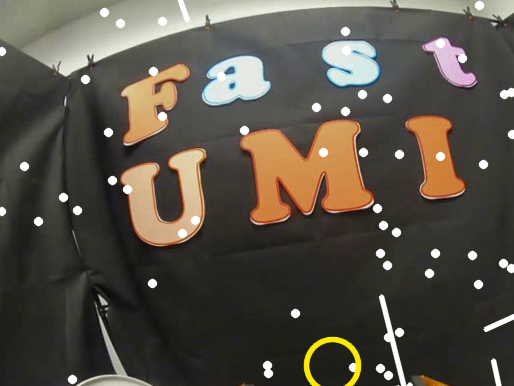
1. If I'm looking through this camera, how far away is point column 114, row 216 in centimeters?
118.3
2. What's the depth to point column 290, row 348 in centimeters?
97.0
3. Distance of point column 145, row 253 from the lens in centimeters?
112.9
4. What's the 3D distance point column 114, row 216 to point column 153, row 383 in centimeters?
80.3
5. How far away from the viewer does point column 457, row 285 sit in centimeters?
88.4
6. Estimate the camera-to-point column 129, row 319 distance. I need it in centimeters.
113.9
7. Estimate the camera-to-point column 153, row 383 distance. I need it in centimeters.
110.8
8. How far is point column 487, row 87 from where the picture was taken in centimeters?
99.6
